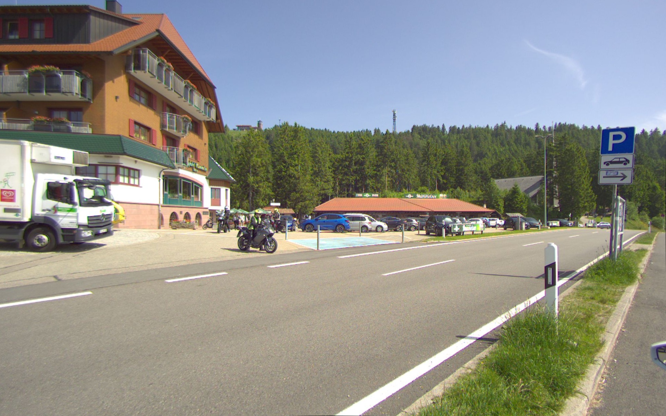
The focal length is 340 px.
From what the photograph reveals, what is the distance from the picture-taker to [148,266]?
9472 mm

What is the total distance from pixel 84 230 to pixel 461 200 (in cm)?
7640

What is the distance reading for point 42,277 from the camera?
8.13 meters

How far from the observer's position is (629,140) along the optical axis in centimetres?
774

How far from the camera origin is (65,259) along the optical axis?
10.3 m

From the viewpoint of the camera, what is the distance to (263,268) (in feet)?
30.7

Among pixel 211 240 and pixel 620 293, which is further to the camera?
pixel 211 240

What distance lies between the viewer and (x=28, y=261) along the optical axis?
32.5ft

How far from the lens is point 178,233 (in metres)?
18.5

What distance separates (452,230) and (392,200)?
49404 mm

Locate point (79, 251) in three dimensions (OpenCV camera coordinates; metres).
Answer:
(-8.71, 1.35, 11.64)

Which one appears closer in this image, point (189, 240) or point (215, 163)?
point (189, 240)

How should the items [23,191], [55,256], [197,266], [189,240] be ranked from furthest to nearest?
[189,240], [23,191], [55,256], [197,266]

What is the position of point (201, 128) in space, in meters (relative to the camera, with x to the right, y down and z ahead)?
(-15.63, -9.27, 39.91)

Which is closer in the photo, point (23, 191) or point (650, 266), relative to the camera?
point (650, 266)

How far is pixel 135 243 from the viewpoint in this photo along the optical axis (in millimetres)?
13826

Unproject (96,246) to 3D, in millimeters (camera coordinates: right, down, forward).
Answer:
(-8972, 1297, 12810)

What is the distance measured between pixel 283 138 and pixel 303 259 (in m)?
63.8

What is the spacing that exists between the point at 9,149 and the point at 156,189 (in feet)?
55.2

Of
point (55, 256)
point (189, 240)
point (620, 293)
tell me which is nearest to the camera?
point (620, 293)

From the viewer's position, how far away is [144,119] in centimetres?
2816

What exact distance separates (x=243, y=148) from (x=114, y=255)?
59.5 meters

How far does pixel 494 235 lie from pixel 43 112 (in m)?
31.2
